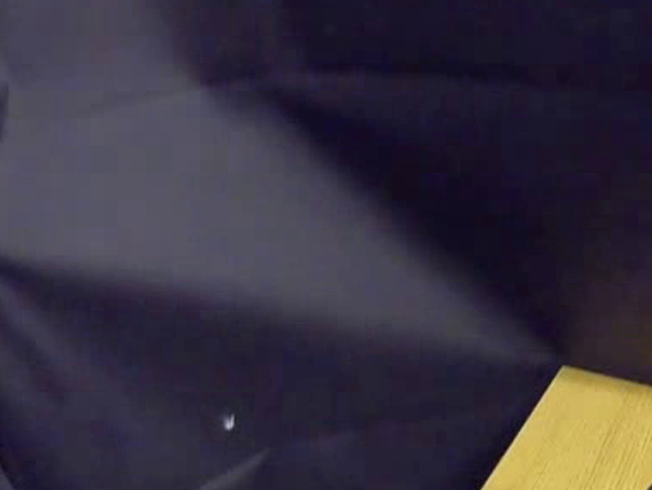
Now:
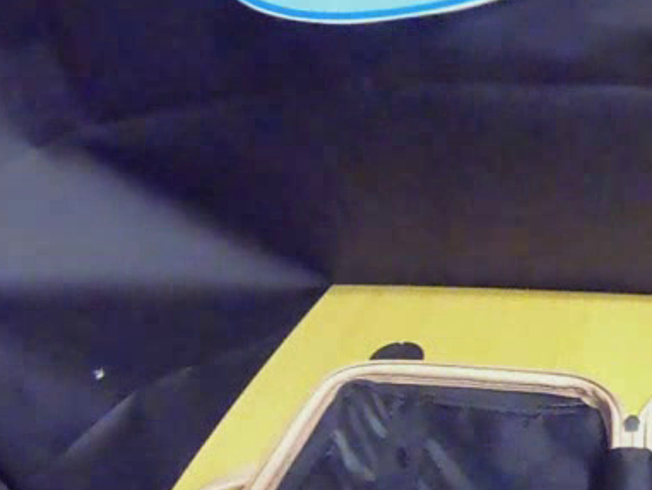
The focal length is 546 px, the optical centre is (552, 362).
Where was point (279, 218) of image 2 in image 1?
[559, 274]
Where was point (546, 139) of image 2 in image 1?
out of view
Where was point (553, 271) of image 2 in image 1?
out of view
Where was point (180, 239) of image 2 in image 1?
[394, 267]
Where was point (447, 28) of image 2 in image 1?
out of view
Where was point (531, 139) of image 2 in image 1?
out of view
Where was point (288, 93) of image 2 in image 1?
out of view
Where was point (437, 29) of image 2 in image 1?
out of view
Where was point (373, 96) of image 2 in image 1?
out of view
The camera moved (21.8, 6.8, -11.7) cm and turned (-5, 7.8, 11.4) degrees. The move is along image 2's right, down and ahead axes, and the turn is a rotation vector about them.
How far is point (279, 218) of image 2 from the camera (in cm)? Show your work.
In image 1: (559, 274)
Lens distortion: too large to triangulate
Depth by eye: about 50.0 cm
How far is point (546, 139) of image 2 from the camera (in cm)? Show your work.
In image 1: out of view, so can't triangulate
Depth by eye: about 40.6 cm
